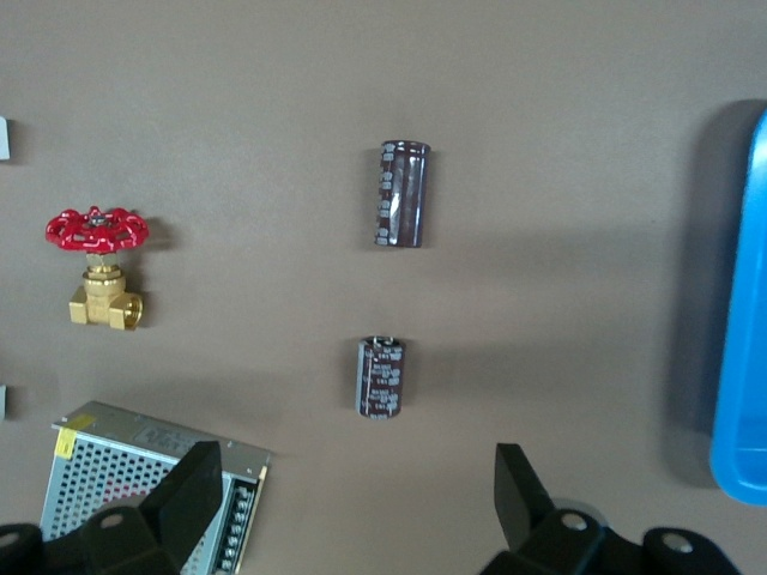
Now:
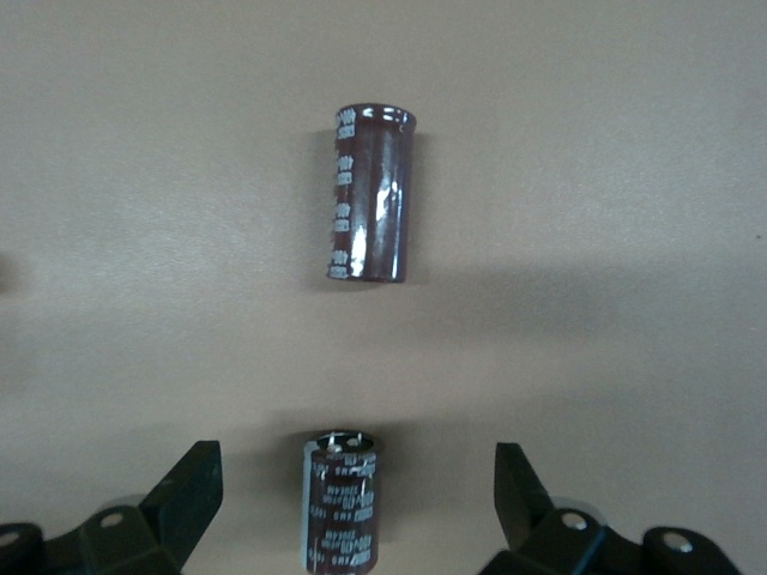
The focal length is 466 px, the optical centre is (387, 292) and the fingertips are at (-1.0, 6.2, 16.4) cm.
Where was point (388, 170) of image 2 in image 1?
[413, 181]
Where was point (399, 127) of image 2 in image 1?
[420, 155]
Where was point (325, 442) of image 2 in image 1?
[371, 341]
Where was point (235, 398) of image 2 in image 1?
[314, 316]
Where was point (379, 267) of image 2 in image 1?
[406, 239]
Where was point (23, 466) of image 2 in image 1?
[189, 353]
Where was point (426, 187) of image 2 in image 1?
[436, 186]
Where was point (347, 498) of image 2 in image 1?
[385, 371]
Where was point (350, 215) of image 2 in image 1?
[390, 207]
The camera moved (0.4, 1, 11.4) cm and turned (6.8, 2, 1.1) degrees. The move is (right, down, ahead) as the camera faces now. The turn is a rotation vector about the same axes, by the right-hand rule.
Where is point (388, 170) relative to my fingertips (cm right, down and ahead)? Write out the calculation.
In image 1: (413, 181)
Lens distortion: small
Corrected for the turn = (413, 181) rotated by (-6.8, -2, -1.1) degrees = (395, 238)
Parallax in y = 238 - 170 = 68 px
Pixels from centre = 238 - 292 = -54 px
Depth = (focal length * move down - pixels from centre * move ahead) / parallax = (466 * 1 - (-54) * 11.4) / 68 = (466 - (-615.6)) / 68 = 1081.6 / 68 = 15.9 cm
Right of the camera = (x - centre x) * depth / focal length = (388 - 387) * 15.9 / 466 = 0.0 cm
Down from the camera = (y - centre y) * depth / focal length = (170 - 292) * 15.9 / 466 = -4.2 cm
From the fingertips = (right, down, depth) - fingertips = (0.0, -4.2, 15.9) - (-1.0, 6.2, 16.4) = (1.0, -10.4, -0.5) cm
Would the fingertips close on that exact spot? no
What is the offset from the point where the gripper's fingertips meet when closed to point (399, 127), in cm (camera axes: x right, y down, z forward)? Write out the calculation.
In image 1: (420, 155)
Lens distortion: small
Corrected for the turn = (420, 155) rotated by (-6.8, -2, -1.1) degrees = (401, 213)
Parallax in y = 213 - 127 = 86 px
Pixels from centre = 213 - 292 = -79 px
Depth = (focal length * move down - pixels from centre * move ahead) / parallax = (466 * 1 - (-79) * 11.4) / 86 = (466 - (-900.6)) / 86 = 1366.6 / 86 = 15.9 cm
Right of the camera = (x - centre x) * depth / focal length = (399 - 387) * 15.9 / 466 = 0.4 cm
Down from the camera = (y - centre y) * depth / focal length = (127 - 292) * 15.9 / 466 = -5.6 cm
From the fingertips = (right, down, depth) - fingertips = (0.4, -5.6, 15.9) - (-1.0, 6.2, 16.4) = (1.4, -11.8, -0.5) cm
Would the fingertips close on that exact spot? no
